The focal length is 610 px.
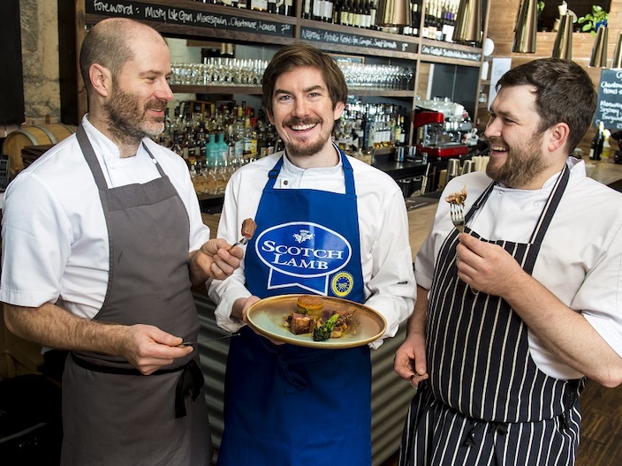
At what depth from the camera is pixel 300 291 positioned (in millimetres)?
1960

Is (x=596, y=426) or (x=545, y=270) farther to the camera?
(x=596, y=426)

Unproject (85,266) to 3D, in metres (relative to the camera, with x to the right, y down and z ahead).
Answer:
(-0.64, 0.10, 1.73)

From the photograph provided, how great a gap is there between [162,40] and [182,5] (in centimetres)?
242

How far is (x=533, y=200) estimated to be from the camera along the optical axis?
170 cm

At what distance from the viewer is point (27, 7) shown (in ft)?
11.9

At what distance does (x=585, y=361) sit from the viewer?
1475 millimetres

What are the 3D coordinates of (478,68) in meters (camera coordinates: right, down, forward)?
(2.33, -2.29, 8.40)

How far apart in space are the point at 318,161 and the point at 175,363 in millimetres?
798

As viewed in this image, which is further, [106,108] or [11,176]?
[11,176]

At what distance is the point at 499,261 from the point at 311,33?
4.27 meters

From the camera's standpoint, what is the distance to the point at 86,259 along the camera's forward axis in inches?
67.7

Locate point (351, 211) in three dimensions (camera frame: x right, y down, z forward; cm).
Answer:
(13, -7, 195)

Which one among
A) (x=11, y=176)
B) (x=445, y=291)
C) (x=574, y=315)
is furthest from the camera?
(x=11, y=176)

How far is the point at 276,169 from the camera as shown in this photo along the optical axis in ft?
6.69

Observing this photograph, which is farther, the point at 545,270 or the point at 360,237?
the point at 360,237

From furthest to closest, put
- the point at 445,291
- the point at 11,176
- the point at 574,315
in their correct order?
the point at 11,176 > the point at 445,291 > the point at 574,315

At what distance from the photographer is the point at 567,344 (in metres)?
1.48

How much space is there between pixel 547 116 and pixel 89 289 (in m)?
1.37

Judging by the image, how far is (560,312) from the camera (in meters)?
1.48

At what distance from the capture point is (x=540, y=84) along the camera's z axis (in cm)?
164

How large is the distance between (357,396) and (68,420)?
36.1 inches

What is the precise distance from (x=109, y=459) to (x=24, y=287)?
0.62 m
